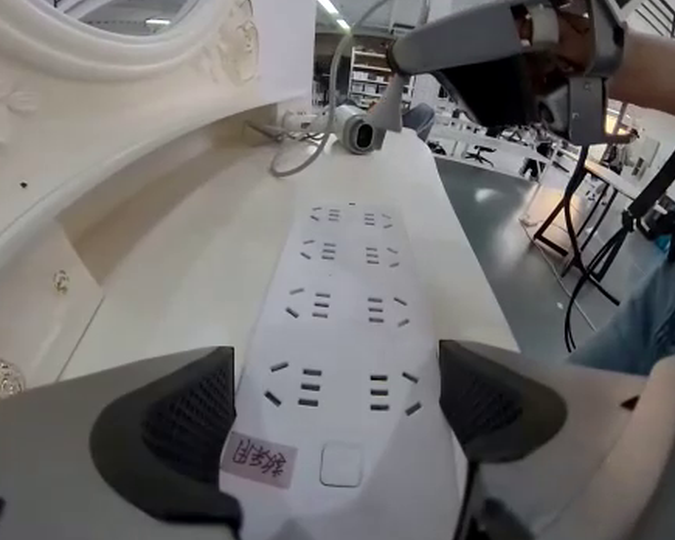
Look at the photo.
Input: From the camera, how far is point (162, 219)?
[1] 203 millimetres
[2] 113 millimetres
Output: [1]
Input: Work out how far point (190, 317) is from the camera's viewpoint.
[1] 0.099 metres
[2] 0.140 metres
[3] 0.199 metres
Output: [2]
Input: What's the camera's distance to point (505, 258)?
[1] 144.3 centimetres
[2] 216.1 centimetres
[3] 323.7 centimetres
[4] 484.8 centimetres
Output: [1]
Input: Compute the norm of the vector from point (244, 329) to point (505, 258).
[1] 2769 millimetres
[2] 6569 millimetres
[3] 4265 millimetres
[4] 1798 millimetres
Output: [4]
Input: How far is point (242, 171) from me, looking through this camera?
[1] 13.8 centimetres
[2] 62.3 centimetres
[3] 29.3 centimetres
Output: [3]
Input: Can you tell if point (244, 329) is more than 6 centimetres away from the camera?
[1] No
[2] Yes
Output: [2]
